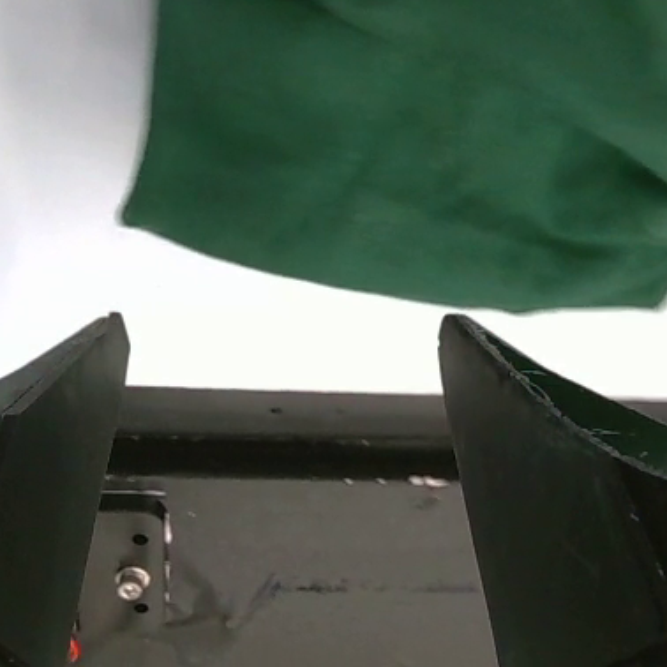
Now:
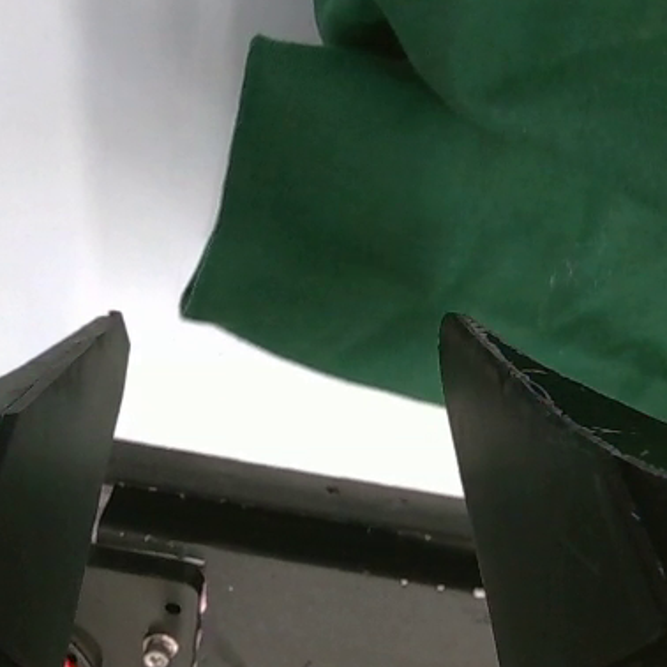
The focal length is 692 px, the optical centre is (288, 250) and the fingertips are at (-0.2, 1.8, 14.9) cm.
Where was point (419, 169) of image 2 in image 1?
[313, 73]
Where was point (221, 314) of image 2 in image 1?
[156, 217]
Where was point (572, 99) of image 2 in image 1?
[431, 0]
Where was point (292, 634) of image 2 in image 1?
[253, 548]
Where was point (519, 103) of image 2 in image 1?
[391, 5]
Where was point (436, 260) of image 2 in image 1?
[338, 154]
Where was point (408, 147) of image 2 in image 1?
[302, 54]
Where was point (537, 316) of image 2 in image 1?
[426, 197]
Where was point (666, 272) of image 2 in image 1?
[527, 151]
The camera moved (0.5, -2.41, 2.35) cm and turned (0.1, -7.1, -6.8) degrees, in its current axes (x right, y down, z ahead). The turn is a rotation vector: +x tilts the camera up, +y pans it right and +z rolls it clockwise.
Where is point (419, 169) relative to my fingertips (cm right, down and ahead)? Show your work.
In image 1: (313, 73)
Lens distortion: small
Without the rotation = (313, 73) rotated by (-0.1, 7.1, 6.8) degrees = (421, 81)
Shift in y = 81 - 169 = -88 px
Pixels from centre = 81 - 250 = -169 px
Depth = (focal length * move down - pixels from centre * move ahead) / shift = (692 * (-2.41) - (-169) * 2.35) / (-88) = (-1667.72 - (-397.15)) / (-88) = -1270.57 / (-88) = 14.4 cm
Right of the camera = (x - centre x) * depth / focal length = (419 - 288) * 14.4 / 692 = 2.7 cm
Down from the camera = (y - centre y) * depth / focal length = (169 - 250) * 14.4 / 692 = -1.7 cm
Offset = (right, down, depth) - fingertips = (2.7, -1.7, 14.4) - (-0.2, 1.8, 14.9) = (2.9, -3.5, -0.5) cm
Between the fingers? no
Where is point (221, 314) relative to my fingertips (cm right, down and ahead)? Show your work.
In image 1: (156, 217)
Lens distortion: small
Without the rotation = (156, 217) rotated by (-0.1, 7.1, 6.8) degrees = (248, 209)
Shift in y = 209 - 314 = -105 px
Pixels from centre = 209 - 250 = -41 px
Depth = (focal length * move down - pixels from centre * move ahead) / shift = (692 * (-2.41) - (-41) * 2.35) / (-105) = (-1667.72 - (-96.35)) / (-105) = -1571.37 / (-105) = 15.0 cm
Right of the camera = (x - centre x) * depth / focal length = (221 - 288) * 15.0 / 692 = -1.5 cm
Down from the camera = (y - centre y) * depth / focal length = (314 - 250) * 15.0 / 692 = 1.4 cm
Offset = (right, down, depth) - fingertips = (-1.5, 1.4, 15.0) - (-0.2, 1.8, 14.9) = (-1.3, -0.4, 0.1) cm
Between the fingers? yes
